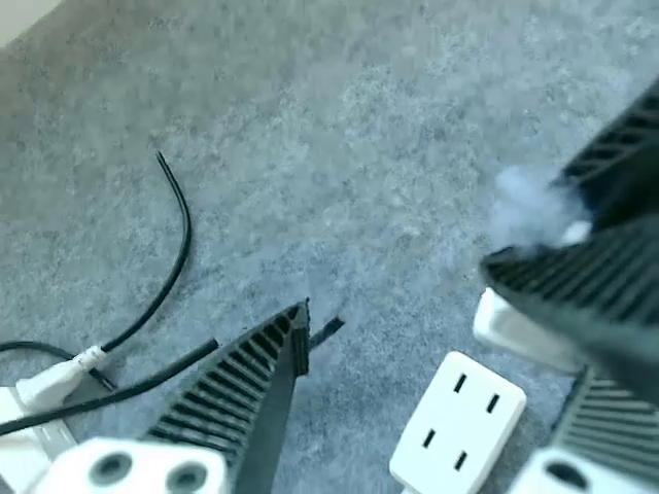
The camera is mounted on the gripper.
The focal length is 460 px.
[INFO] shallower of the white outlet socket located at column 458, row 422 and the spot at pixel column 200, row 114: the white outlet socket located at column 458, row 422
[INFO] shallower of the spot at pixel column 432, row 317 and the spot at pixel column 149, row 320: the spot at pixel column 432, row 317
[INFO] shallower of the spot at pixel column 155, row 18 and the spot at pixel column 357, row 330: the spot at pixel column 357, row 330
[INFO] shallower of the spot at pixel column 589, row 58 and the spot at pixel column 318, row 36: the spot at pixel column 589, row 58
